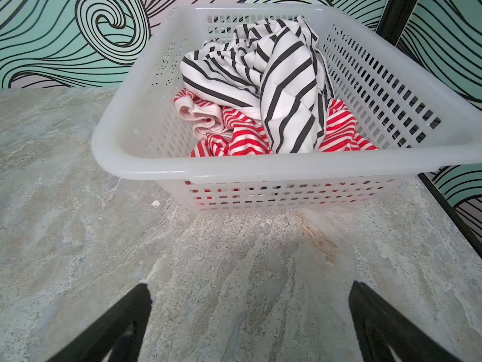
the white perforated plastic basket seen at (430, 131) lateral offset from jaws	Right 155 millimetres
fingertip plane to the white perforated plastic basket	107 millimetres
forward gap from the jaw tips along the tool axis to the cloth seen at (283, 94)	142 millimetres
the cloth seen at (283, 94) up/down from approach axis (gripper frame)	Up 69 millimetres
